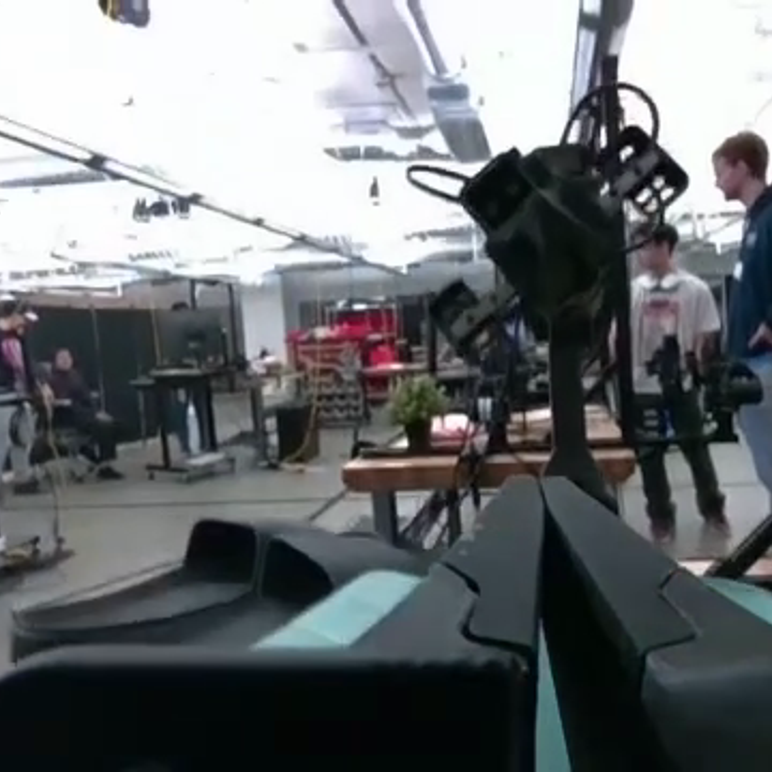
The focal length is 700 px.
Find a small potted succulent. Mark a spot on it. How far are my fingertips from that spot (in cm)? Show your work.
Where the fingertips would meet: at (549, 513), depth ≈ 11.0 cm
Small potted succulent: at (417, 399), depth ≈ 214.2 cm
Ahead = object depth - fingertip depth = 214.2 - 11.0 = 203.2 cm
Right of the fingertips ≈ -22.0 cm
Down from the fingertips ≈ 0.5 cm
Total distance = sqrt(ahead^2 + right^2 + down^2) = sqrt(203.2^2 + (-22.0)^2 + 0.5^2) = 204.4 cm
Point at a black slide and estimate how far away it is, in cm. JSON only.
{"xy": [258, 569], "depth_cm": 42.3}
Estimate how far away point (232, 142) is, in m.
5.282
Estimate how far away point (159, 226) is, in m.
5.403
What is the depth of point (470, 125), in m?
5.183
